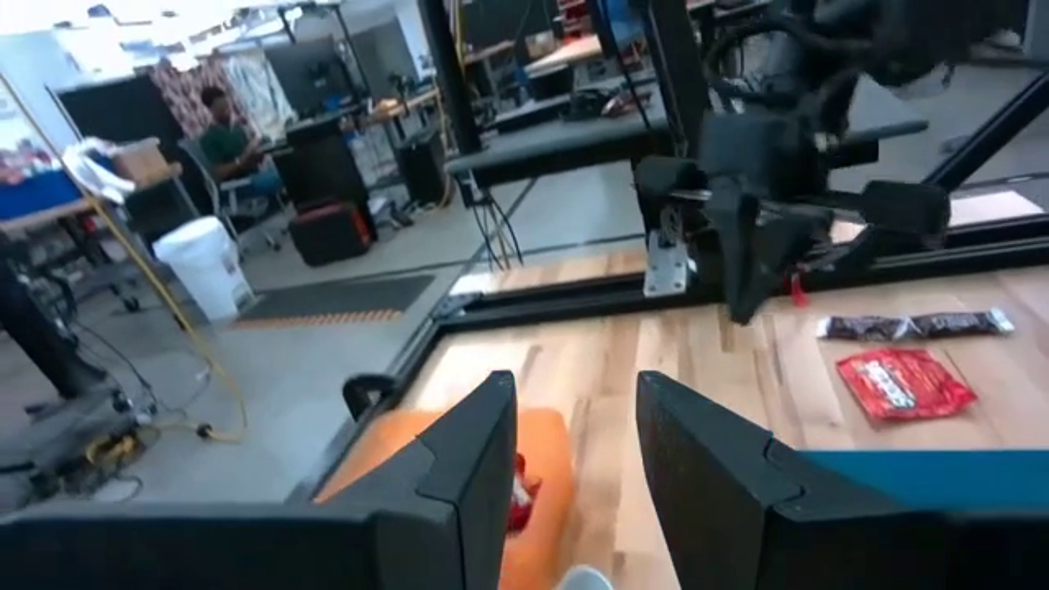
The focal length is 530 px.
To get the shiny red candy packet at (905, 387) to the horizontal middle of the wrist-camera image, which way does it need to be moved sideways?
left
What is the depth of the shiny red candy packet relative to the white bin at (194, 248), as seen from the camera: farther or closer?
closer
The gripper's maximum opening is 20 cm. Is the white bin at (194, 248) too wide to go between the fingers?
yes
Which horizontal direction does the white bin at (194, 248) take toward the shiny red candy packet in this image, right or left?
right
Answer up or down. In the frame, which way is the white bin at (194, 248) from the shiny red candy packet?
up
